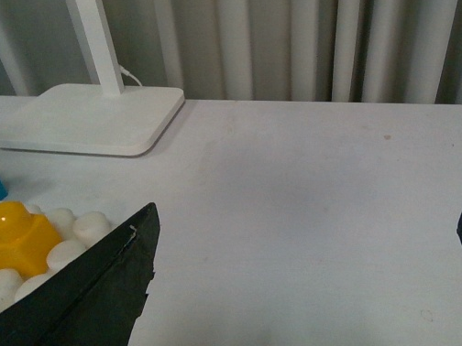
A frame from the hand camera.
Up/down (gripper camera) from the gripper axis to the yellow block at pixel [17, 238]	down
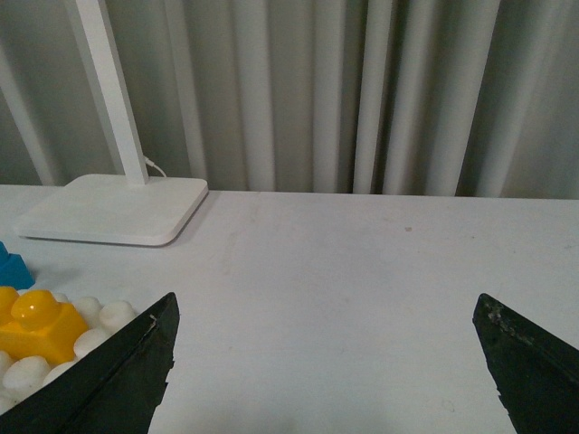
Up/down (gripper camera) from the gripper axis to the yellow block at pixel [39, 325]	down
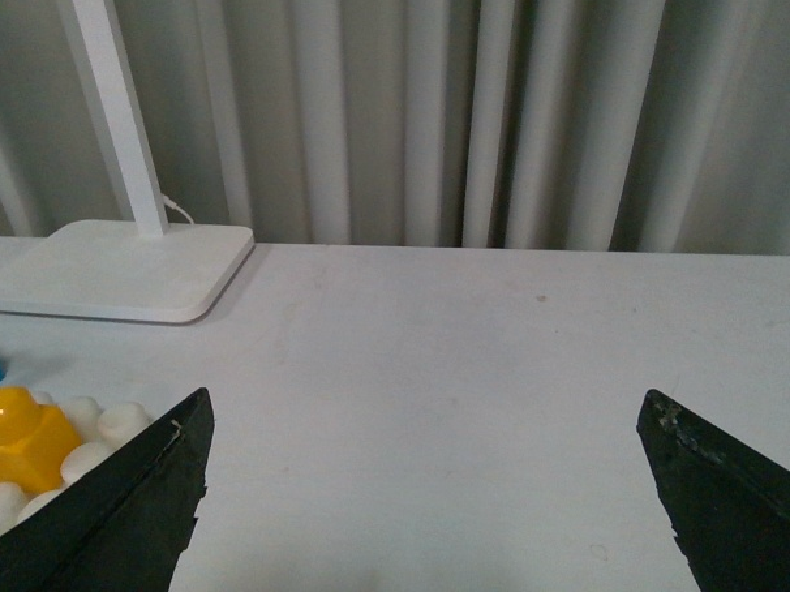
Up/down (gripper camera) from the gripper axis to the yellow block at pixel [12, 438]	down
